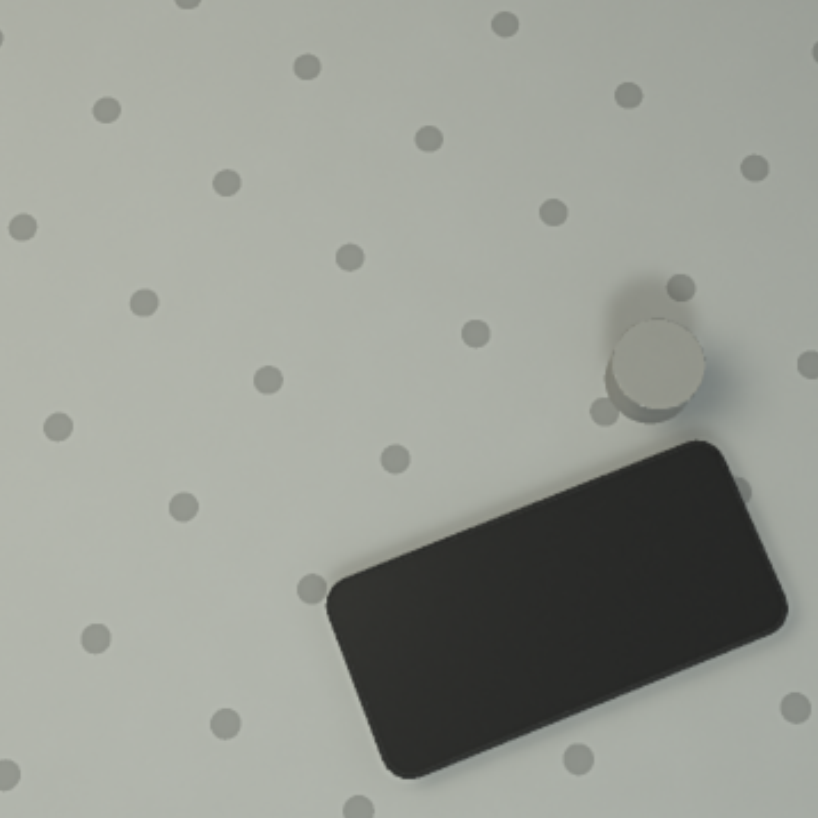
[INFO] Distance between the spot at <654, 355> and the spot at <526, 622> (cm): 10.1
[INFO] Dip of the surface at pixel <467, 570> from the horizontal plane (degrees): 0
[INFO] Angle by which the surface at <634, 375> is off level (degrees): 0
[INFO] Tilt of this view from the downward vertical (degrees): 11
